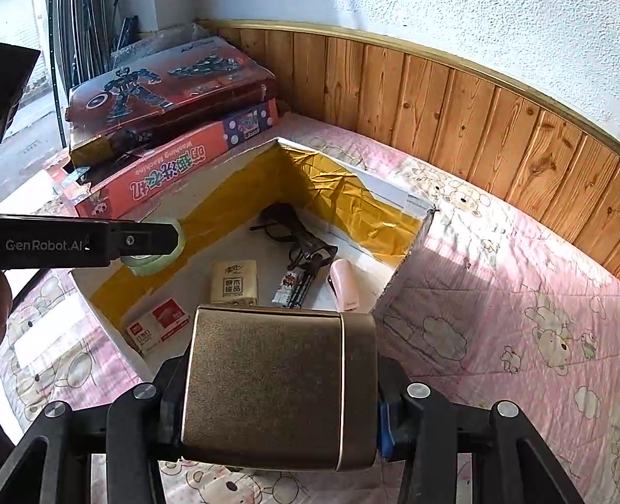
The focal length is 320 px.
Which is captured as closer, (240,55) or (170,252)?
(170,252)

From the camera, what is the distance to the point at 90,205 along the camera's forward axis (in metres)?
0.40

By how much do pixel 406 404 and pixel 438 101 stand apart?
0.59 metres

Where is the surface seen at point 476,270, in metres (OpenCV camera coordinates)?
(0.246, 0.027, 0.418)

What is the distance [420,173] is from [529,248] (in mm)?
253

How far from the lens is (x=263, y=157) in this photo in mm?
393

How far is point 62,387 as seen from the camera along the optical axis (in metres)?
0.25

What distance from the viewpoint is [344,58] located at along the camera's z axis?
57.7cm

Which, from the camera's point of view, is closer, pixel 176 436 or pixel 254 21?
pixel 176 436

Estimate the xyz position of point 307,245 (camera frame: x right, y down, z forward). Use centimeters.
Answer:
(-0.3, -0.8, 37.8)

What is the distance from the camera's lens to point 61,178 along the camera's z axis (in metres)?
0.43

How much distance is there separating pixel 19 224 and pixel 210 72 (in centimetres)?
66.1

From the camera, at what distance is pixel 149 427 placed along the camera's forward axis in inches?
2.54

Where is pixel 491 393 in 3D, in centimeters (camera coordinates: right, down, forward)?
(21.1, 15.9, 29.1)

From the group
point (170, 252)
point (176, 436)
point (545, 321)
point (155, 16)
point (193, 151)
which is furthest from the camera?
point (155, 16)

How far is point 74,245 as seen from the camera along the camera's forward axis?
0.10m

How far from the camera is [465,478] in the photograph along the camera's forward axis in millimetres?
228

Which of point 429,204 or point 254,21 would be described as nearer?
point 429,204

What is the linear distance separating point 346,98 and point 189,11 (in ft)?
1.82

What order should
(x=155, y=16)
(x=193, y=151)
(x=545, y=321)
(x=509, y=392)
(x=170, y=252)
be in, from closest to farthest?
(x=170, y=252), (x=509, y=392), (x=545, y=321), (x=193, y=151), (x=155, y=16)

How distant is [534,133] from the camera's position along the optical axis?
432mm

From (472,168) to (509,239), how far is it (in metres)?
0.17

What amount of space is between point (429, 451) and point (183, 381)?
68 millimetres
